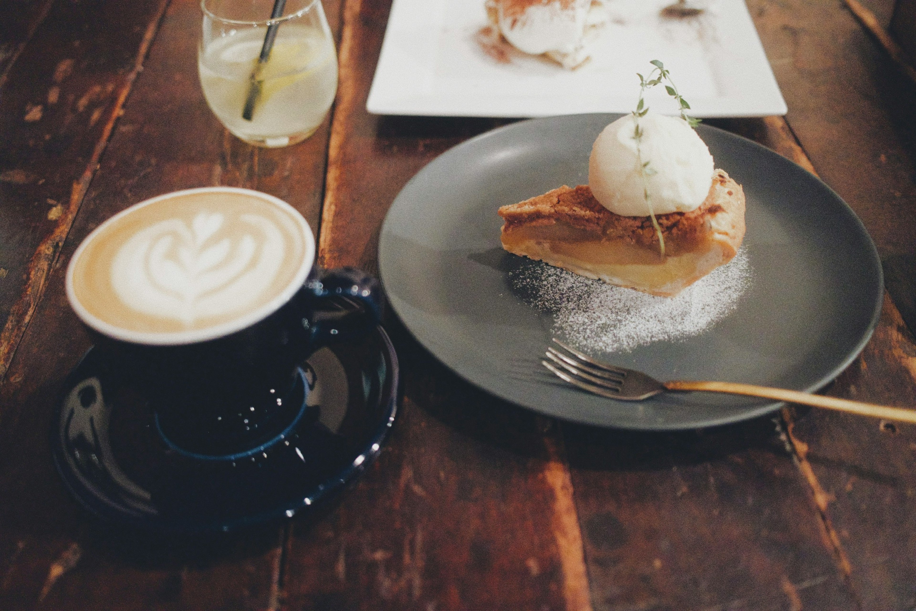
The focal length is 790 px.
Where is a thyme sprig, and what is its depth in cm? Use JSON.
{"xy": [638, 133], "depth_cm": 40.0}
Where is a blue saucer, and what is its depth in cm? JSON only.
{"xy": [224, 486], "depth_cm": 31.6}
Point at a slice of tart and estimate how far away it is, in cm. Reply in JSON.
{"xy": [627, 237], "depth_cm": 42.3}
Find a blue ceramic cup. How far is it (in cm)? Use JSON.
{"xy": [217, 313], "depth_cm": 29.8}
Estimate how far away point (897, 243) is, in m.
0.43
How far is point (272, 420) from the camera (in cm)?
33.6
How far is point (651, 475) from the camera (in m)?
0.33
